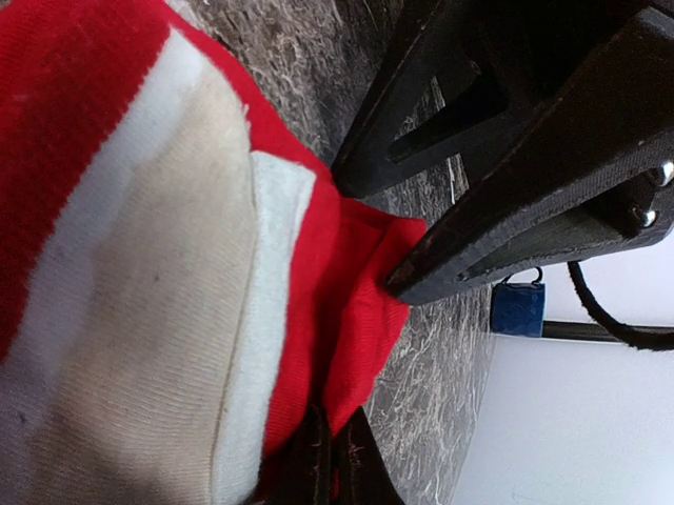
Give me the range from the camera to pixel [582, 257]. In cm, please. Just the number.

7.6

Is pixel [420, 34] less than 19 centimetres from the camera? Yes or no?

yes

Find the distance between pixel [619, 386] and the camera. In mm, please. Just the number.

536

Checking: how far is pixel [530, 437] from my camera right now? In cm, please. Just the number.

53.3

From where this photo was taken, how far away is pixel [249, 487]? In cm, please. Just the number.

6.5

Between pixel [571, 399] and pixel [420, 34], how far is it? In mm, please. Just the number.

759

